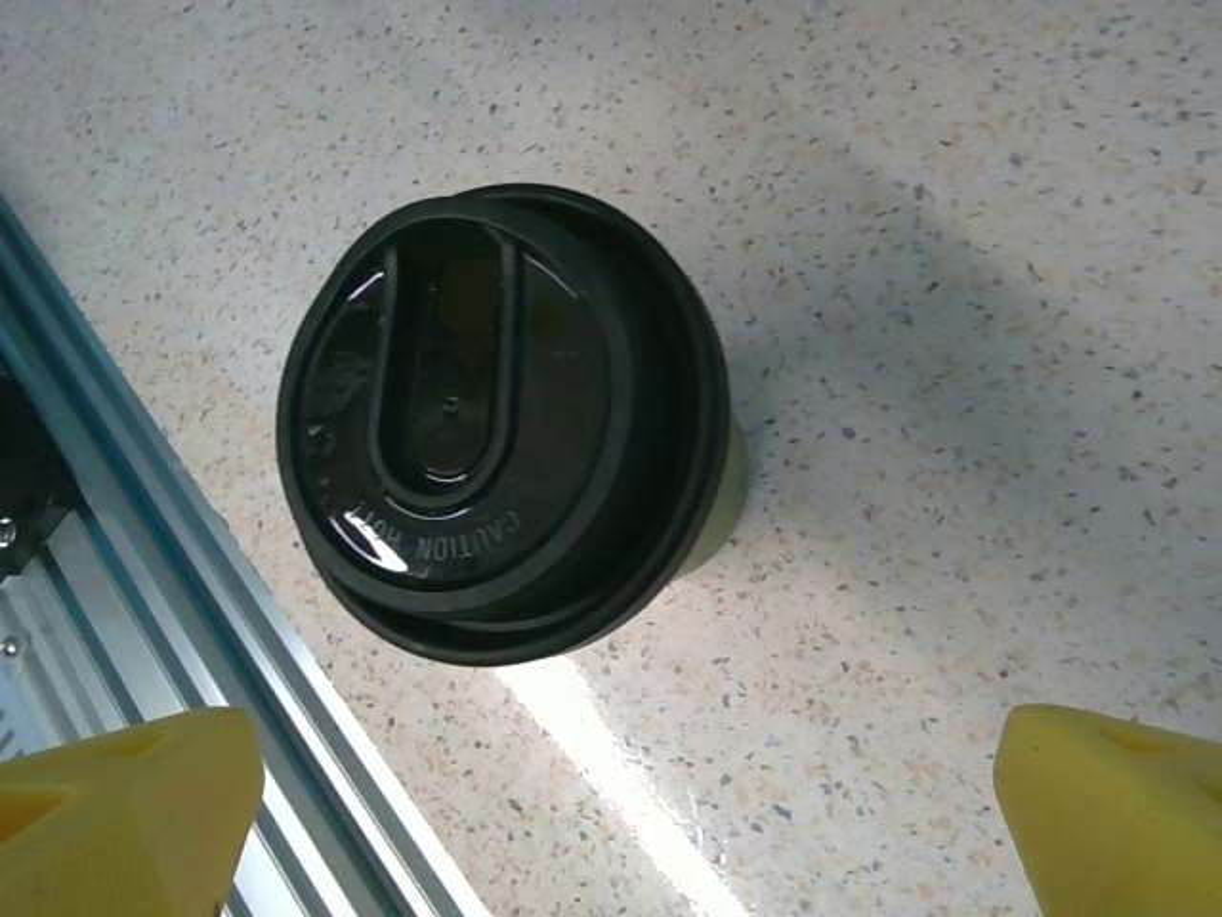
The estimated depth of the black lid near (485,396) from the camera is 12.4cm.
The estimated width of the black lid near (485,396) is 8.0cm.
